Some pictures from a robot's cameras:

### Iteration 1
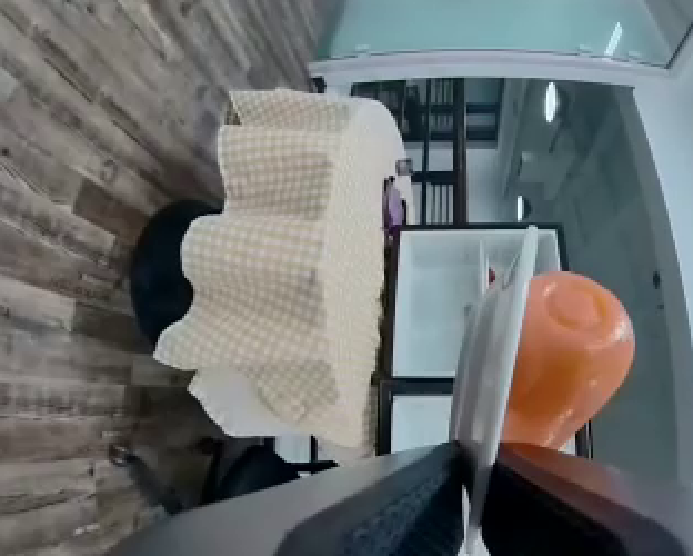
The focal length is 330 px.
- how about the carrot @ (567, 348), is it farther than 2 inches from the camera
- Yes.

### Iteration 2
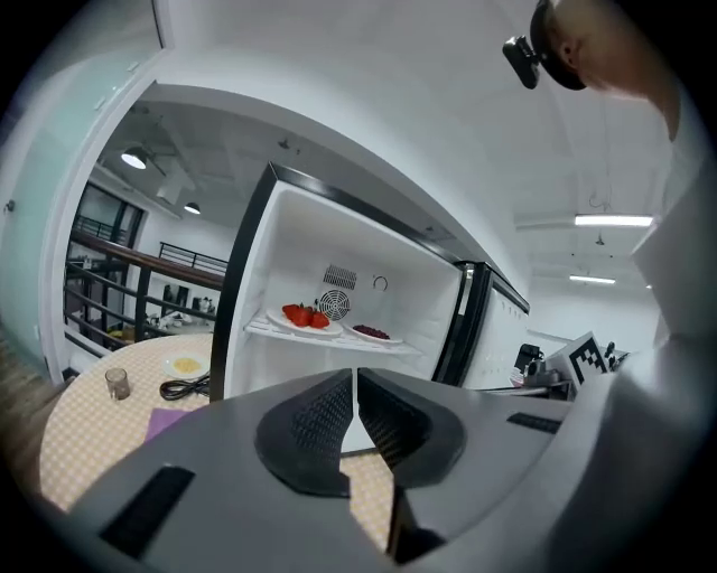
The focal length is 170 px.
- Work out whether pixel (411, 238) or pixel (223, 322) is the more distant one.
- Pixel (411, 238).
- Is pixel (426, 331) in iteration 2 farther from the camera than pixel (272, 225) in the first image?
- No.
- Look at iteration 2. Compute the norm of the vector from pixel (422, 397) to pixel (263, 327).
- 9.2 inches.
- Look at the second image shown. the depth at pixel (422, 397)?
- 2.5 inches.
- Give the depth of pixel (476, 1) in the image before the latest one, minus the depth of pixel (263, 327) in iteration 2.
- 60.1 inches.
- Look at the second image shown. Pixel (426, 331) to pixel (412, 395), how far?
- 12.7 inches.
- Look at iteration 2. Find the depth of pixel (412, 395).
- 2.6 inches.
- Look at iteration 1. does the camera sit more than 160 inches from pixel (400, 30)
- No.
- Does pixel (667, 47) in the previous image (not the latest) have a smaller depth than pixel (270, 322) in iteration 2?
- No.
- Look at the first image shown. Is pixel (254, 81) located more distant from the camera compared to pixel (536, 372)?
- Yes.
